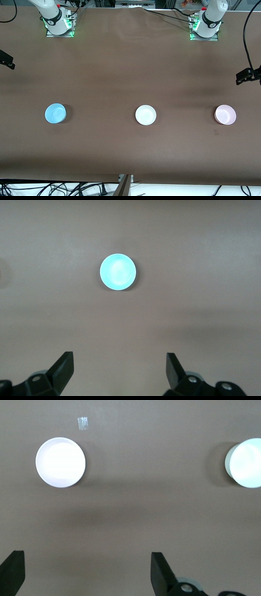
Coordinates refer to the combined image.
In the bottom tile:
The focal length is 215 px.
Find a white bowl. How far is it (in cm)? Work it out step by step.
Location: (254, 463)
Endpoints: (250, 439), (250, 487)
Size in pixels = 487 − 439 = 48 px
Actual size ≈ 11.8 cm
Distance = focal length × actual size / size in pixels = 215 × 11.8 / 48 = 52.9 cm
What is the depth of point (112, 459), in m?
0.551
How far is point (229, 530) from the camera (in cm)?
57.8
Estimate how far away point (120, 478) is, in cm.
55.8
